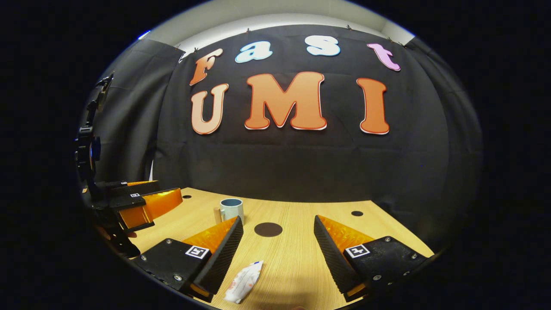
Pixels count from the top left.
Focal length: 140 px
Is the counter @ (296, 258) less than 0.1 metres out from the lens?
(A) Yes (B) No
(B) No

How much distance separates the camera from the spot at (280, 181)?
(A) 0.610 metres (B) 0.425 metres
(A) 0.610 metres

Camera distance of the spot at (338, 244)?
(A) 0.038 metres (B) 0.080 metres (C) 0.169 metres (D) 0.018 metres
(B) 0.080 metres

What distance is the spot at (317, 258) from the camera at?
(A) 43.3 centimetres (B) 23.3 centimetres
(B) 23.3 centimetres

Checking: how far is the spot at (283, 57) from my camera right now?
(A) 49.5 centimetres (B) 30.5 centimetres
(A) 49.5 centimetres

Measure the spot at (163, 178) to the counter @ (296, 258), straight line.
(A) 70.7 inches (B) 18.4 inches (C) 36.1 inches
(C) 36.1 inches

